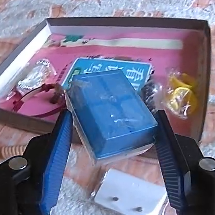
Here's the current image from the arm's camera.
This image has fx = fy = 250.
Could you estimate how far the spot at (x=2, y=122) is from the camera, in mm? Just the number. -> 332
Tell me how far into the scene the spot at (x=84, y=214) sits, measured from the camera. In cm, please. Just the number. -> 24.3
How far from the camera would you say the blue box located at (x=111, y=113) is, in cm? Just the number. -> 11.1
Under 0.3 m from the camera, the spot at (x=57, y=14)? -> No
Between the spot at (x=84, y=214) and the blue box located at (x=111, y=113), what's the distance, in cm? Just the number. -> 17.4
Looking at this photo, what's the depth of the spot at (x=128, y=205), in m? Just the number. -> 0.233
